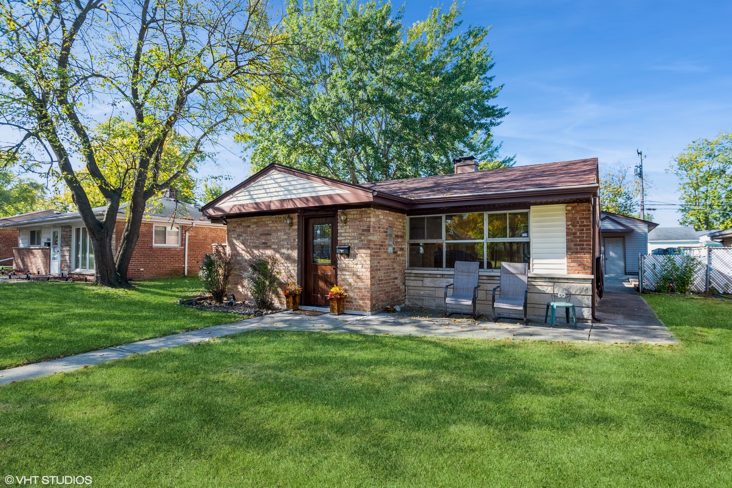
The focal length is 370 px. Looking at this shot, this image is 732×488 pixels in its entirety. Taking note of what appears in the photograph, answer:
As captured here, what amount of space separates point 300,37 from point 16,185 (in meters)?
44.2

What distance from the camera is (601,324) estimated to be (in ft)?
23.9

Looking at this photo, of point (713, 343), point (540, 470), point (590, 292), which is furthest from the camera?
point (590, 292)

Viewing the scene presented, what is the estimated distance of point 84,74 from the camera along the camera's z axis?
10.8 meters

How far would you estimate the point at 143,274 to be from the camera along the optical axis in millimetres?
16859

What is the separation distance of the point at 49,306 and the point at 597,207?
46.9ft

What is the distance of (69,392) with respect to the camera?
390 cm

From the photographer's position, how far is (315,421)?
10.5 feet

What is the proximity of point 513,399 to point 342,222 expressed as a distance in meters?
5.63

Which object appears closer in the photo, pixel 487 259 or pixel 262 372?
pixel 262 372

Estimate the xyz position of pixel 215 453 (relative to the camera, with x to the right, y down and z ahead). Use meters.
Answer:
(-1.12, 1.55, 2.73)

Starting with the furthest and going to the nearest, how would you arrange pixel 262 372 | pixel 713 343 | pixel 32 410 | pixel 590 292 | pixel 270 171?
pixel 270 171 → pixel 590 292 → pixel 713 343 → pixel 262 372 → pixel 32 410

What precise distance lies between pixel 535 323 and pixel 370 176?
15.4 m

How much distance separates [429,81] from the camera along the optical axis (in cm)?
2059

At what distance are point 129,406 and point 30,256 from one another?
2362 centimetres

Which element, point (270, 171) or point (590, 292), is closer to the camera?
point (590, 292)

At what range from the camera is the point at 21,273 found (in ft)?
67.4

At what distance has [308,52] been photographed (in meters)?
12.9

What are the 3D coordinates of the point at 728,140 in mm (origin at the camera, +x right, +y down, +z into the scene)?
(27880, -7939, 28391)

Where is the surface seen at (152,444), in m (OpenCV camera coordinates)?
(-1.65, 1.55, 2.85)

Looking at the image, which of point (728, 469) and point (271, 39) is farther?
point (271, 39)

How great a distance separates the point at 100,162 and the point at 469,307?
12.7 metres

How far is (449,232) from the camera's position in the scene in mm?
8883
